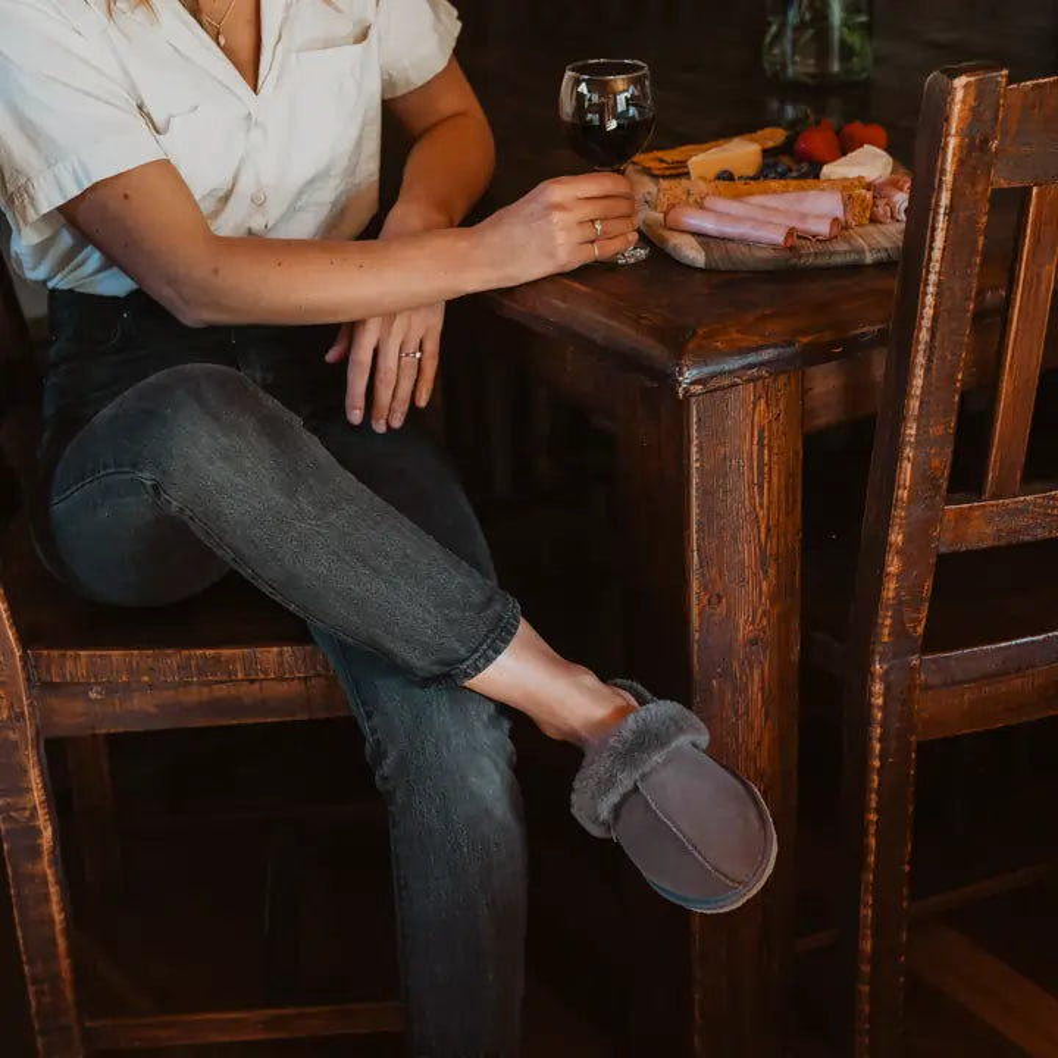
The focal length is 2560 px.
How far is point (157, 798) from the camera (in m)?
2.813
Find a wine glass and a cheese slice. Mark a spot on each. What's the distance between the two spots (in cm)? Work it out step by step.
Wine glass: pixel (609, 118), depth: about 209.2 cm
Cheese slice: pixel (860, 165), depth: about 217.8 cm
Offset across the image: about 21.8 cm
Depth offset = 217.8 - 209.2 = 8.6 cm
Straight-line distance = sqrt(offset across the image^2 + depth offset^2) = sqrt(21.8^2 + 8.6^2) = 23.4 cm
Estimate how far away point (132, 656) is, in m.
2.038
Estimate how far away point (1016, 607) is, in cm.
209.7
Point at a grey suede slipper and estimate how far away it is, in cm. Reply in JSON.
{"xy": [676, 807], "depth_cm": 195.9}
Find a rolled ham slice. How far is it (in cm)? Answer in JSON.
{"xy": [776, 216], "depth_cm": 205.2}
